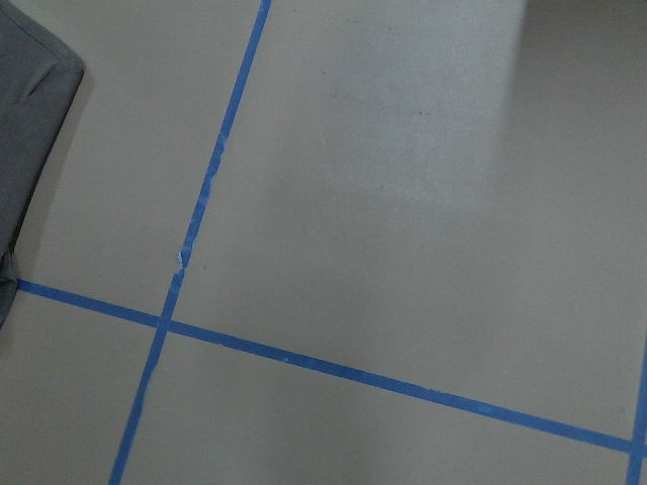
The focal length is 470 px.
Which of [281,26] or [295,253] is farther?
[281,26]

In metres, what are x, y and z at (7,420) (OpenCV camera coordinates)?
(-0.274, 0.156, 0.402)

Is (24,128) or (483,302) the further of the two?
(24,128)

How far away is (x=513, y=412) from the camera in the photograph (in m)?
0.38

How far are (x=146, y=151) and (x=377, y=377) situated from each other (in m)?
0.29

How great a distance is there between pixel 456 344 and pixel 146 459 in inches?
10.86

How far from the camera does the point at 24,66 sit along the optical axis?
0.47m

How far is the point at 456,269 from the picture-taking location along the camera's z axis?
40.2 cm

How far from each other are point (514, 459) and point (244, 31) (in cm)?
45.1

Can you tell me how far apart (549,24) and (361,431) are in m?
0.41

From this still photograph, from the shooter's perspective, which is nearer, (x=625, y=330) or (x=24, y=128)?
(x=625, y=330)

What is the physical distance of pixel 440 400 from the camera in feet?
1.26

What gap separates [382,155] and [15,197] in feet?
1.12

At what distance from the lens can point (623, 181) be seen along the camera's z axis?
0.41 meters

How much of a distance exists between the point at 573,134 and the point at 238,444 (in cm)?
39.6

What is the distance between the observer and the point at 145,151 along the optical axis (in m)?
0.44

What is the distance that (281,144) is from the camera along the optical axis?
43.3cm

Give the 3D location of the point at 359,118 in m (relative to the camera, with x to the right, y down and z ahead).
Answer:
(0.032, -0.113, 0.433)

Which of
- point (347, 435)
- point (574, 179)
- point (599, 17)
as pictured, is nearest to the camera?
point (347, 435)

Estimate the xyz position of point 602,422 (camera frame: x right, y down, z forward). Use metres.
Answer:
(0.222, 0.146, 0.372)

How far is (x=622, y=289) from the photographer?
1.280 ft

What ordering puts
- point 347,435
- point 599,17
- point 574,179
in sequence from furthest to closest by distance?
point 599,17 → point 574,179 → point 347,435

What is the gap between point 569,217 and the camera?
0.40 m
